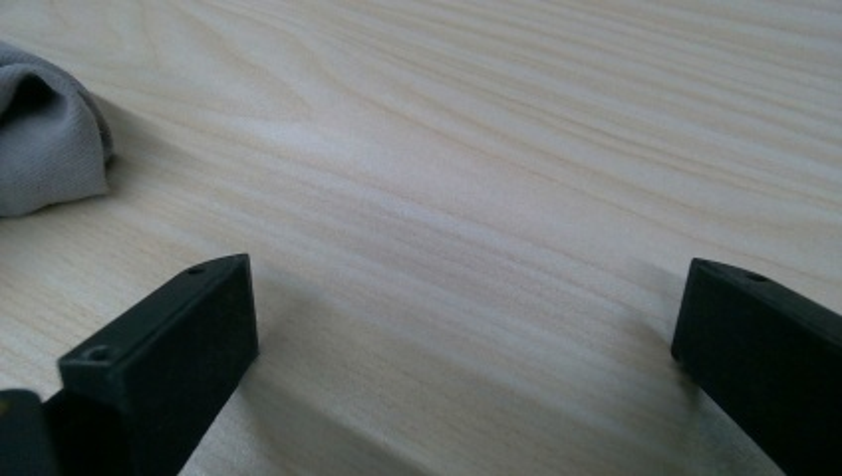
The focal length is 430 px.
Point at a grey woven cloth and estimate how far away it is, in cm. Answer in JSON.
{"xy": [54, 127], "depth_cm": 9.8}
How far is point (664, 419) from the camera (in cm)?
9.1
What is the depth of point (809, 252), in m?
0.11
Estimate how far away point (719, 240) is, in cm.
10.9
